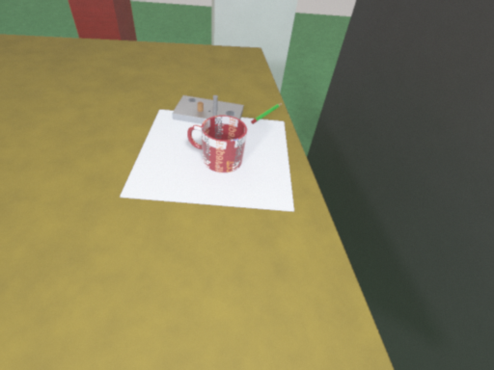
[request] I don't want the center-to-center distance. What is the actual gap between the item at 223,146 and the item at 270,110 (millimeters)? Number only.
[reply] 111
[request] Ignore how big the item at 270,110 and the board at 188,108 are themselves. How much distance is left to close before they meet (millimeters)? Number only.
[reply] 26
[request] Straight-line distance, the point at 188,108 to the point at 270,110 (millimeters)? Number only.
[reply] 205
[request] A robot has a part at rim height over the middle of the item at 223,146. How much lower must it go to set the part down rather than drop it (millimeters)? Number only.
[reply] 73
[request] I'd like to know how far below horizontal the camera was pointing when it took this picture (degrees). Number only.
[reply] 45
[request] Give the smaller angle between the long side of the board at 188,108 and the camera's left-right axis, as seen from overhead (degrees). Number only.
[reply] 8
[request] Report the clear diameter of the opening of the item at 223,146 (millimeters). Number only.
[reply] 77
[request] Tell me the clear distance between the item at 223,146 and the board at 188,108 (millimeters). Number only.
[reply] 71
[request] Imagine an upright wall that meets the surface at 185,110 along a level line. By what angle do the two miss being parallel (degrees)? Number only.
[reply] 89
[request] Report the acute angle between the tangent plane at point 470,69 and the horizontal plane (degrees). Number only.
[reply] 90
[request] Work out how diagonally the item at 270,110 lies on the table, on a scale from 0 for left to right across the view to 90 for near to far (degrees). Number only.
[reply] 52
